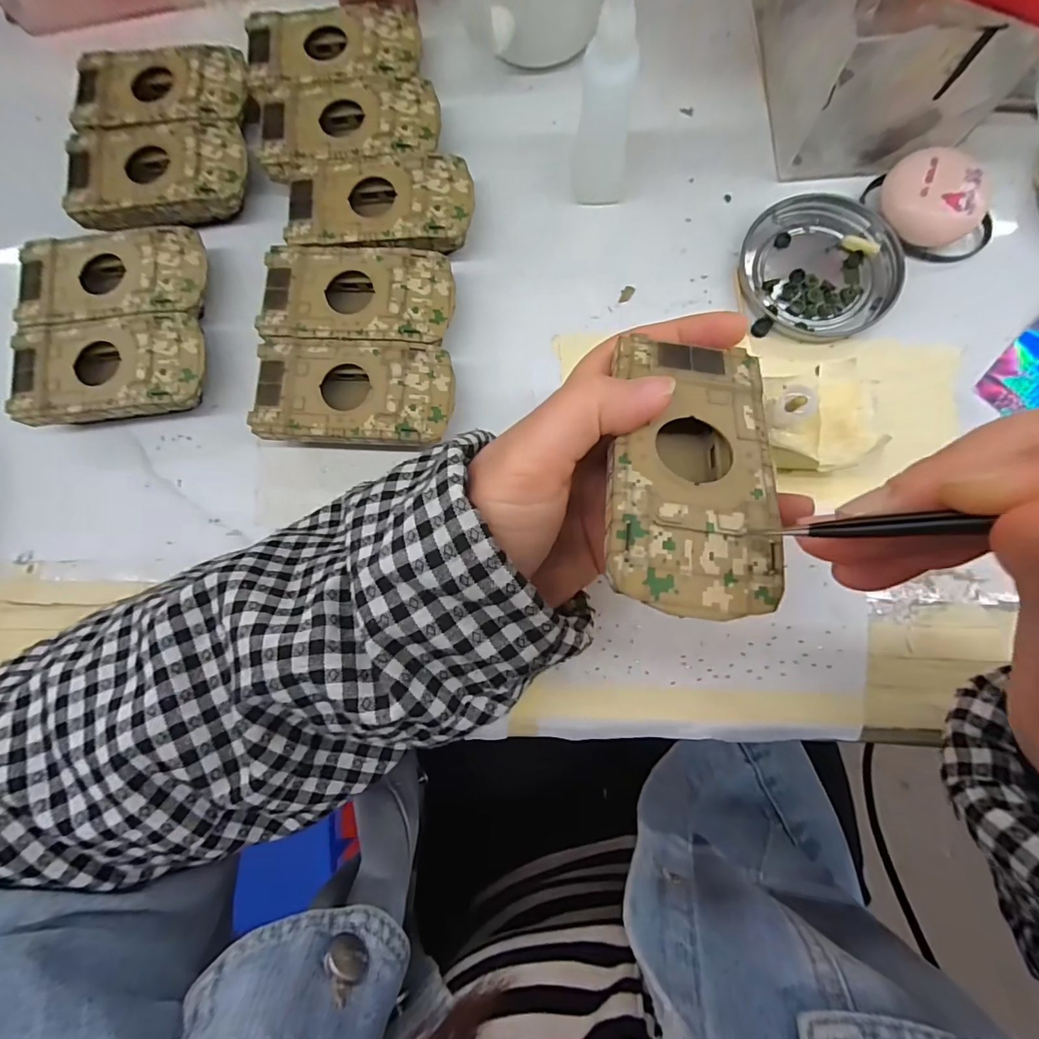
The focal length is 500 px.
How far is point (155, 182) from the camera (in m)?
0.267
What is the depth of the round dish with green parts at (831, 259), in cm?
26.0
